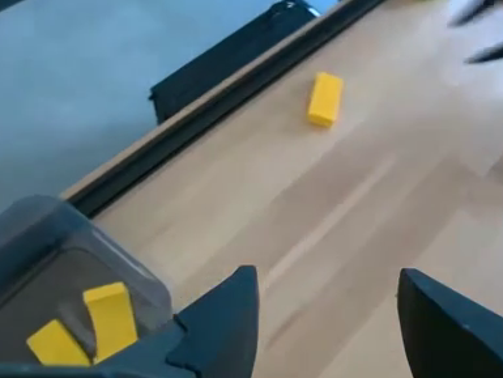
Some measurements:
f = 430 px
What's the distance from my viewpoint to the yellow block (m)?
Answer: ~0.461 meters.
How far in front of the end effector tip, along its axis, is the dark bin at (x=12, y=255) (m)?
Answer: ~0.205 meters.
As seen by the hand camera, should the hand move up or down to line up on the yellow block?
Answer: Up.
Sideways, where's the dark bin compared to the fingertips (m)?
Answer: 0.230 meters to the left.
